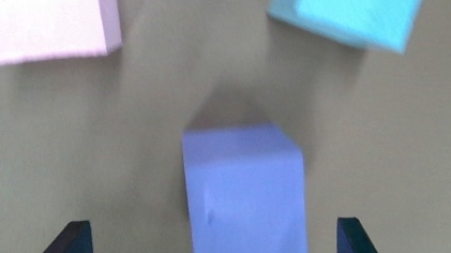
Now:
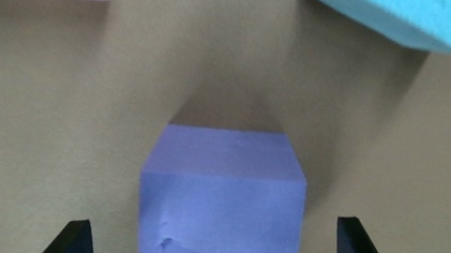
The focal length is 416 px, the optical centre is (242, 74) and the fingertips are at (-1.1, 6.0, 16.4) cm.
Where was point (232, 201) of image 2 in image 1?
[252, 178]
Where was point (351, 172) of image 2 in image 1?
[326, 142]
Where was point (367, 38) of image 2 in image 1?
[323, 44]
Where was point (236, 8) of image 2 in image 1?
[222, 34]
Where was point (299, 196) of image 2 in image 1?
[299, 166]
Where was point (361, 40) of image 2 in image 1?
[319, 46]
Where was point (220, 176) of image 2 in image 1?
[240, 162]
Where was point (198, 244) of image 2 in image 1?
[234, 214]
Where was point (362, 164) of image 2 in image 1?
[333, 136]
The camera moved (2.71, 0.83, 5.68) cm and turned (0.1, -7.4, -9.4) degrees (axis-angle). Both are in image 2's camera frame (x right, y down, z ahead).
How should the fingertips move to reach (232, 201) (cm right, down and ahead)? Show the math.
Same point in image 1: (252, 178)
Lens distortion: small
Without the rotation = (252, 178) rotated by (-0.1, 7.4, 9.4) degrees = (289, 184)
Shift in x = 289 − 232 = 57 px
Pixels from centre = 289 − 242 = 47 px
Depth = (focal length × move right − pixels from centre × move ahead) ÷ shift = (416 × 2.71 − 47 × 5.68) ÷ 57 = (1127.36 − 266.96) ÷ 57 = 860.4 ÷ 57 = 15.1 cm
Right of the camera = (x − centre x) × depth ÷ focal length = (232 − 242) × 15.1 ÷ 416 = -0.4 cm
Down from the camera = (y − centre y) × depth ÷ focal length = (201 − 74) × 15.1 ÷ 416 = 4.6 cm
From the fingertips = (right, down, depth) − fingertips = (-0.4, 4.6, 15.1) − (-1.1, 6.0, 16.4) = (0.7, -1.4, -1.3) cm
If I closed now, would that point be between the fingertips? maybe
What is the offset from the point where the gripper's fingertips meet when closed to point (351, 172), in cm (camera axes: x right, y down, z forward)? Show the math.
Same point in image 1: (326, 142)
Lens distortion: small
Without the rotation = (326, 142) rotated by (-0.1, 7.4, 9.4) degrees = (371, 163)
Shift in x = 371 − 351 = 20 px
Pixels from centre = 371 − 242 = 129 px
Depth = (focal length × move right − pixels from centre × move ahead) ÷ shift = (416 × 2.71 − 129 × 5.68) ÷ 20 = (1127.36 − 732.72) ÷ 20 = 394.64 ÷ 20 = 19.7 cm
Right of the camera = (x − centre x) × depth ÷ focal length = (351 − 242) × 19.7 ÷ 416 = 5.2 cm
Down from the camera = (y − centre y) × depth ÷ focal length = (172 − 74) × 19.7 ÷ 416 = 4.6 cm
From the fingertips = (right, down, depth) − fingertips = (5.2, 4.6, 19.7) − (-1.1, 6.0, 16.4) = (6.3, -1.4, 3.3) cm
If I closed now, would that point be between the fingertips? no
